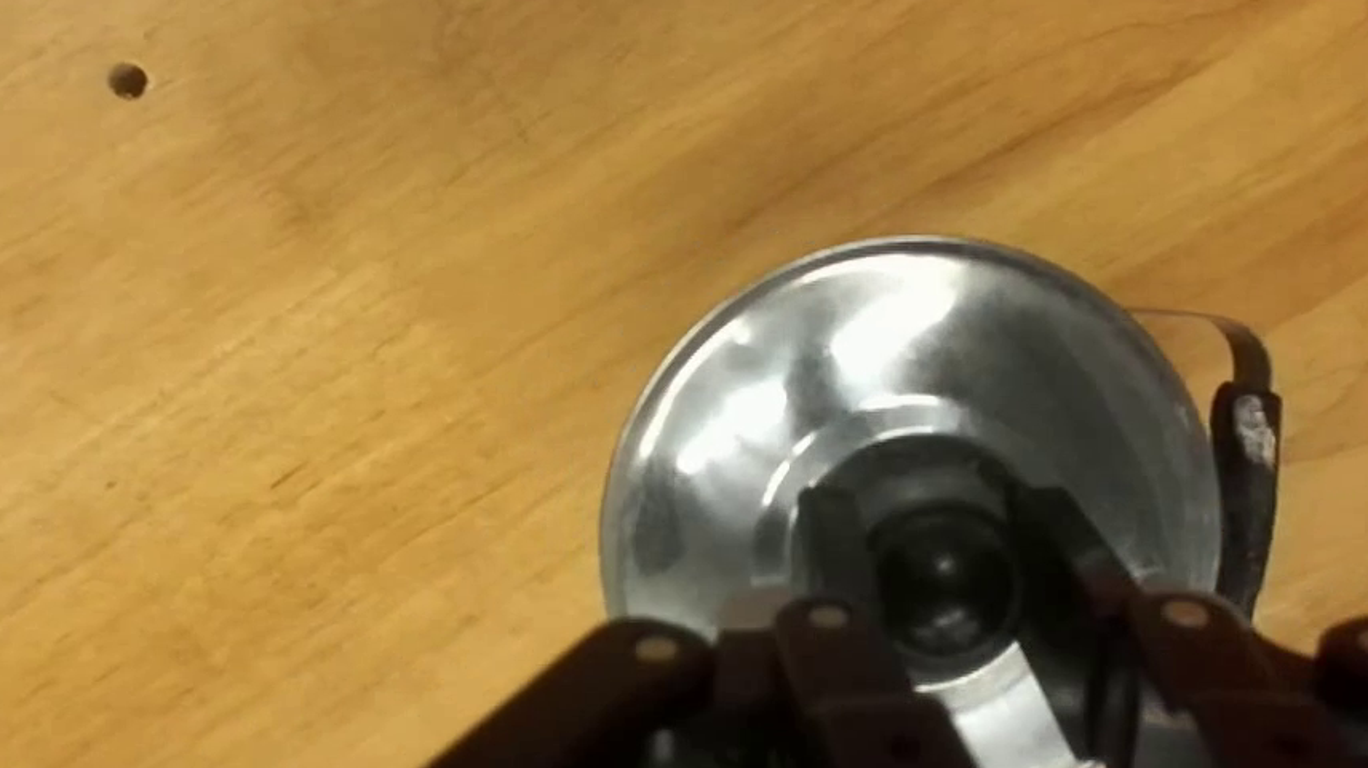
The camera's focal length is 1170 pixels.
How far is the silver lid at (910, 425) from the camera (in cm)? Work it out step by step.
Actual span ≈ 9.0 cm
Edge pixels: (616, 453), (1191, 400)
Span in pixels = √((1191 - 616)² + (453 - 400)²) = 577 px
Depth = focal length × actual span / span in pixels = 1170 × 9.0 / 577 = 18.2 cm
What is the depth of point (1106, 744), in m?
0.141
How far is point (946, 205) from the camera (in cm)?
32.8
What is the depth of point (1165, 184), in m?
0.331
